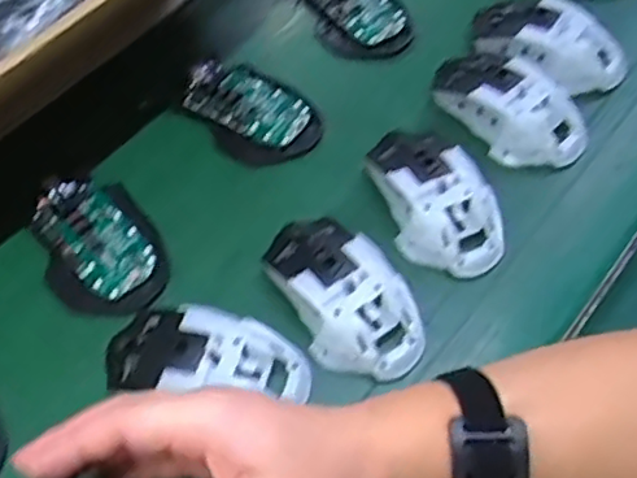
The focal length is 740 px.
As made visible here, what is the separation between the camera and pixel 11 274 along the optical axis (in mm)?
477

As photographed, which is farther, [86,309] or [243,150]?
[243,150]

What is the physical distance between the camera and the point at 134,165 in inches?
20.44

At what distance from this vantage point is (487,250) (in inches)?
18.13

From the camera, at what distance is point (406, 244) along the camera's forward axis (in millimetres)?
469

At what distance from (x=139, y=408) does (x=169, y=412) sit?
0.55 inches

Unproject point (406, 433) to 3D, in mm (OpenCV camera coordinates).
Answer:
(40, 89, 337)

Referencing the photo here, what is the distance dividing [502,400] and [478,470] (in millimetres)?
36

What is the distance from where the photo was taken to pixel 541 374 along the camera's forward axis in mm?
356

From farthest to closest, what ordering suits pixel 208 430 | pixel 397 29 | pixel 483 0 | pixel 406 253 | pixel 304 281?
pixel 483 0, pixel 397 29, pixel 406 253, pixel 304 281, pixel 208 430

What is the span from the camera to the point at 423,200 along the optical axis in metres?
0.455

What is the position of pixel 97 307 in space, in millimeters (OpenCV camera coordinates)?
(-137, 42, 458)

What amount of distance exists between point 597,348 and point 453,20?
45.91 inches

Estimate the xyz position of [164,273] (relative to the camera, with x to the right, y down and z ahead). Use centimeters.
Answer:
(-9.9, 2.2, 47.2)

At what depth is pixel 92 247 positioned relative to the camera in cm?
47.7

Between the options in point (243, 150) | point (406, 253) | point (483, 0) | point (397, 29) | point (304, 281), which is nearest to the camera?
point (304, 281)

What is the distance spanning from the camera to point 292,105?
1.769 feet

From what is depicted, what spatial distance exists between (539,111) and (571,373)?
213mm

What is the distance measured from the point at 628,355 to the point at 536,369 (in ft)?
0.144

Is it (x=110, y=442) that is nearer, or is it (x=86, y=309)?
(x=110, y=442)

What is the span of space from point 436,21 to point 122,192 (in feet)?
3.523

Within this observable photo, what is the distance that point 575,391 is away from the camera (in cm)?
34.4
